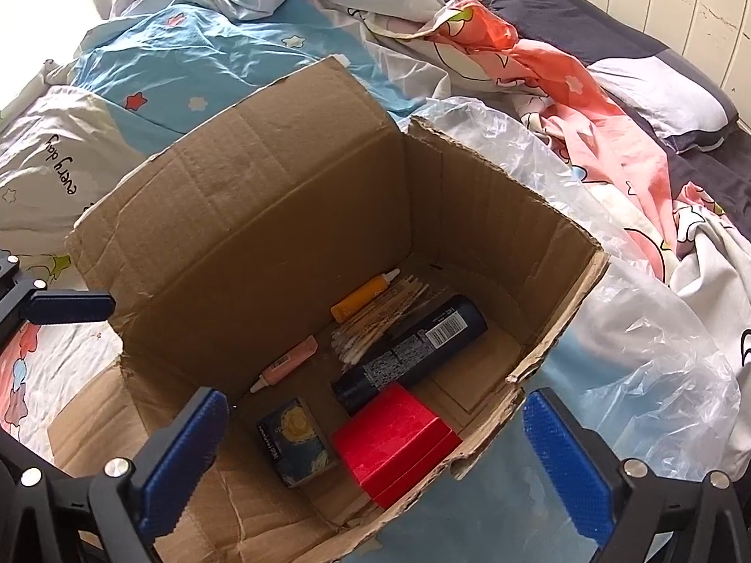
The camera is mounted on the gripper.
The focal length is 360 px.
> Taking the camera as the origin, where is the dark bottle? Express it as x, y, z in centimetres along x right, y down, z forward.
[6.8, 2.5, 28.1]
